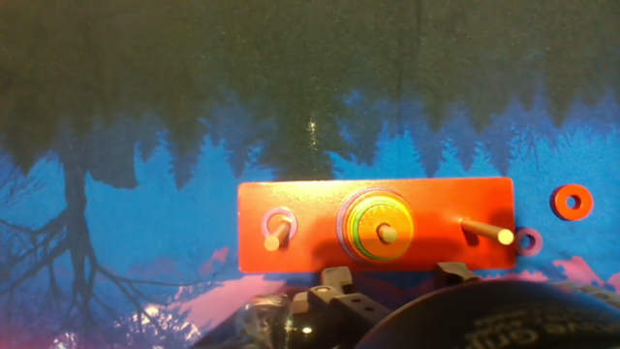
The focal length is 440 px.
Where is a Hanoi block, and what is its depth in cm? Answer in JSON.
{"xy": [571, 203], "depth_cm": 29.6}
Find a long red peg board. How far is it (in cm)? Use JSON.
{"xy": [436, 208], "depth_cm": 28.7}
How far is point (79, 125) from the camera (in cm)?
29.9
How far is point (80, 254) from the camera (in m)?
0.30
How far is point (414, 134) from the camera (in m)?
0.30
